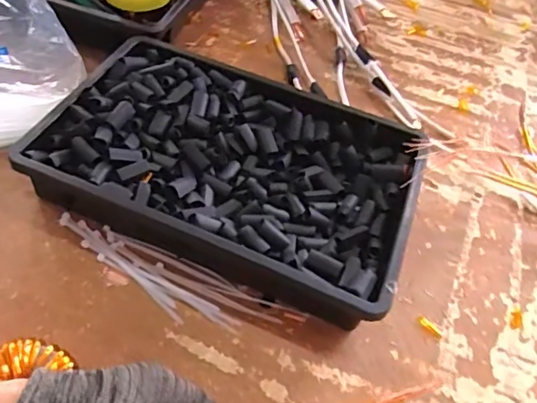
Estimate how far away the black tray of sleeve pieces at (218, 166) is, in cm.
55.7
